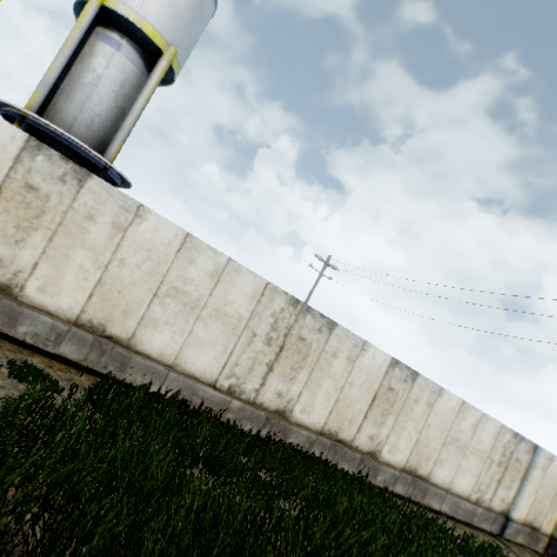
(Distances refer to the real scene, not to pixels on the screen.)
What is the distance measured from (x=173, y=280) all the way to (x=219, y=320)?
5.07ft

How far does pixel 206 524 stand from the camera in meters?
4.82

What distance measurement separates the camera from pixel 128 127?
574 inches

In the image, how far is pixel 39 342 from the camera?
8.65 m

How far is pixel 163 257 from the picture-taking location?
9.72 meters

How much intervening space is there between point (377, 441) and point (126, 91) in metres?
14.0

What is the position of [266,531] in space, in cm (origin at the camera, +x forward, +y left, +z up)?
(553, 17, -317)

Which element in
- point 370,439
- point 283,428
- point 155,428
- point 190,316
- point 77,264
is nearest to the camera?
point 155,428

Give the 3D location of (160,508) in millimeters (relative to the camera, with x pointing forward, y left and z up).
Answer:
(4940, 1360, -2626)

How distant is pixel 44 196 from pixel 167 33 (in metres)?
9.26

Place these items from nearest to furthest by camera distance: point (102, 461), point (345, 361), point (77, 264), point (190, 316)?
1. point (102, 461)
2. point (77, 264)
3. point (190, 316)
4. point (345, 361)

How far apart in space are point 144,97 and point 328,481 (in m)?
13.1

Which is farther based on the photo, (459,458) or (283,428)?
(459,458)

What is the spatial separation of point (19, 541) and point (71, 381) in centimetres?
499

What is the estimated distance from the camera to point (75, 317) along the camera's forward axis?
29.4 feet

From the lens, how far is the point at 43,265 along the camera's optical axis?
854cm

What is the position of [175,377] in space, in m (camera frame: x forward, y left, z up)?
(10.17, 2.44, -2.32)

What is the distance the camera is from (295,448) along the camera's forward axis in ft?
38.6

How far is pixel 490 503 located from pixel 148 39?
20236mm

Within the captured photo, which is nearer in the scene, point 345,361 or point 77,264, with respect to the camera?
point 77,264

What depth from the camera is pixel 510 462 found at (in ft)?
55.6

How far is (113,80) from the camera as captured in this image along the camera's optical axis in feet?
47.0

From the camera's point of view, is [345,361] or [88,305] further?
[345,361]
